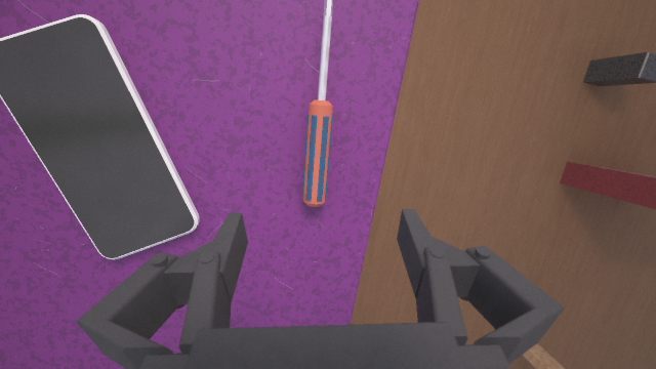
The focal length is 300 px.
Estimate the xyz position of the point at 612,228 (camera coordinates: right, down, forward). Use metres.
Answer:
(1.387, 0.212, 1.452)

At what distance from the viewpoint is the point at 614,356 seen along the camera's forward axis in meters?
1.690

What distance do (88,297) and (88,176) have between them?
96mm

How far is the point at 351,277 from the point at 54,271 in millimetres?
219

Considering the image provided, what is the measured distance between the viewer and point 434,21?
42.44 inches

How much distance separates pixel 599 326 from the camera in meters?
1.609

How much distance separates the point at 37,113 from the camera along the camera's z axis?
0.180 metres

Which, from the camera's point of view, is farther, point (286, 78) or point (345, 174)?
point (345, 174)

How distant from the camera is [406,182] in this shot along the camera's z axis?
122.0 cm

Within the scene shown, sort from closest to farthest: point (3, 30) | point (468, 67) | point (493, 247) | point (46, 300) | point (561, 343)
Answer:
point (3, 30), point (46, 300), point (468, 67), point (493, 247), point (561, 343)

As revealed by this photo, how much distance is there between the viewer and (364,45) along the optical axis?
0.208 meters

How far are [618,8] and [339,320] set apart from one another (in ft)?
5.487

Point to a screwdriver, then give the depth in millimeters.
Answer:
(319, 127), 200 millimeters

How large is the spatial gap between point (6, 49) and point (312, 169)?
189mm

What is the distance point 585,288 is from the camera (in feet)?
5.002

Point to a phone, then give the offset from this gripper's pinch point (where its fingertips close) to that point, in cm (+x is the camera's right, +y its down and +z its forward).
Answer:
(94, 135), offset (-14.5, -4.8, 6.5)

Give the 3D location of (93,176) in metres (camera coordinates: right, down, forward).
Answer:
(-0.153, -0.005, 0.194)

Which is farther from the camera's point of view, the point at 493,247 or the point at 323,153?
the point at 493,247

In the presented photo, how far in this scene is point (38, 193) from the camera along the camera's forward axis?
0.199 meters
